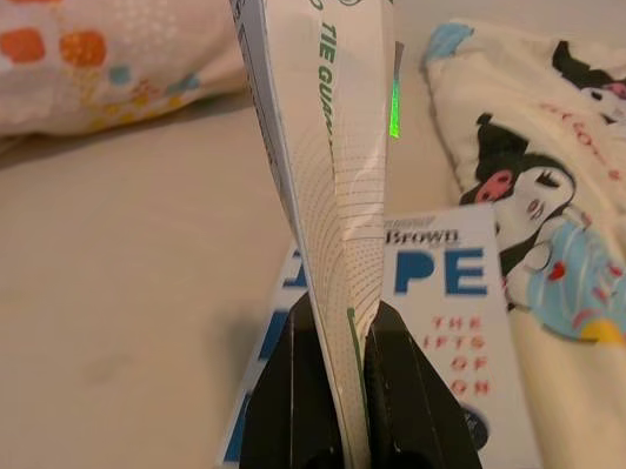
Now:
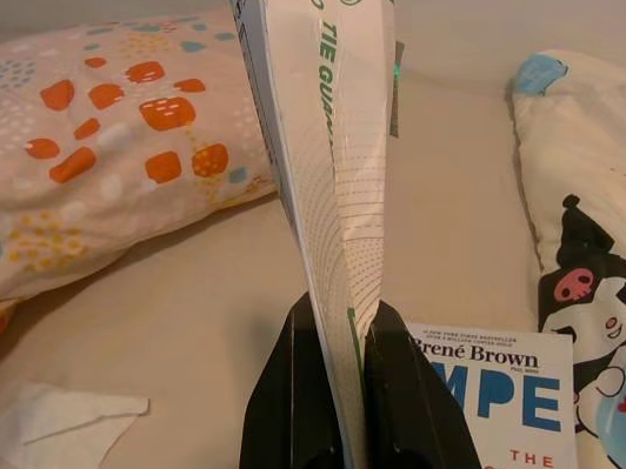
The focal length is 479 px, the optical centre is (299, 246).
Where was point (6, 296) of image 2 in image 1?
out of view
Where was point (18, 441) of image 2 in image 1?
out of view
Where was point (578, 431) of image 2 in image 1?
[510, 310]
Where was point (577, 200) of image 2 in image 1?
[490, 116]
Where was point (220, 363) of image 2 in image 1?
[87, 268]
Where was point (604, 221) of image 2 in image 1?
[518, 129]
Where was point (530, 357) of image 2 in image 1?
[450, 232]
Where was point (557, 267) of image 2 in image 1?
[476, 183]
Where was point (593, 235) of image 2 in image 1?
[508, 142]
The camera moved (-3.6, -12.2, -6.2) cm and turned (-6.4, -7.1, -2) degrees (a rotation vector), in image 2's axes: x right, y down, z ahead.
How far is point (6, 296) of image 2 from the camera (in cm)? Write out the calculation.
Same point in image 1: out of view, so can't triangulate
Estimated depth ≈ 35.5 cm
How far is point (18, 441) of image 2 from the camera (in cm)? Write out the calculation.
Same point in image 1: out of view, so can't triangulate
Estimated depth ≈ 34.9 cm
